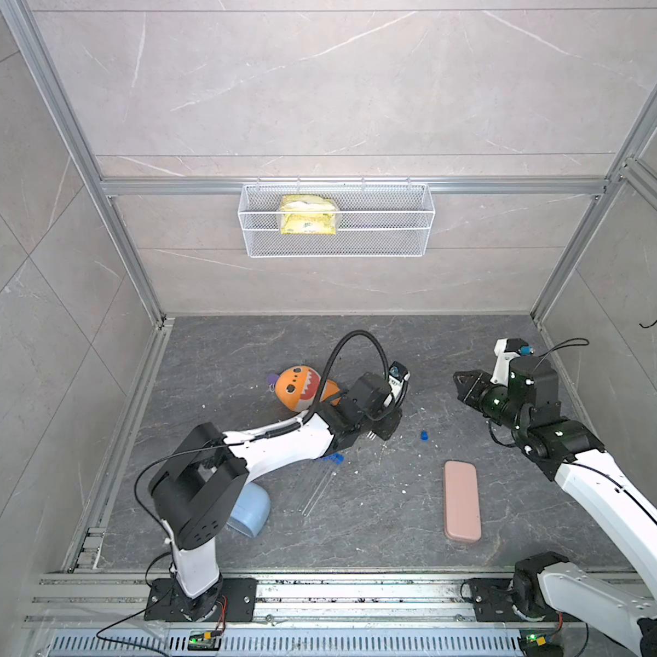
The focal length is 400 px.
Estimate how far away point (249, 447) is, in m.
0.512
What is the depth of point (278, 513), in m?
0.860
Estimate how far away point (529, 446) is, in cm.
57.2
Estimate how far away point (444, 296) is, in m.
1.218
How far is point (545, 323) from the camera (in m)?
1.273
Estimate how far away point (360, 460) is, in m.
0.929
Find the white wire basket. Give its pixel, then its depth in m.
(368, 226), 0.958 m
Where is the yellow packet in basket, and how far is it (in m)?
(315, 218), 0.882 m
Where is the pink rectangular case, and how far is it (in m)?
(461, 524), 0.821 m
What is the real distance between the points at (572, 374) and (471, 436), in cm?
40.7
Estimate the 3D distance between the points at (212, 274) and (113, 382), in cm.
39.3
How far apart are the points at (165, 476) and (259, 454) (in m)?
0.118
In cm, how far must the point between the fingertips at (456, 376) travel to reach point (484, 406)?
12.1
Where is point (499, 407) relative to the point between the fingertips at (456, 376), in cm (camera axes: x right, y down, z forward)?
2.6, 4.1, -14.3
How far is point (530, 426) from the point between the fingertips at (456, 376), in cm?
22.3
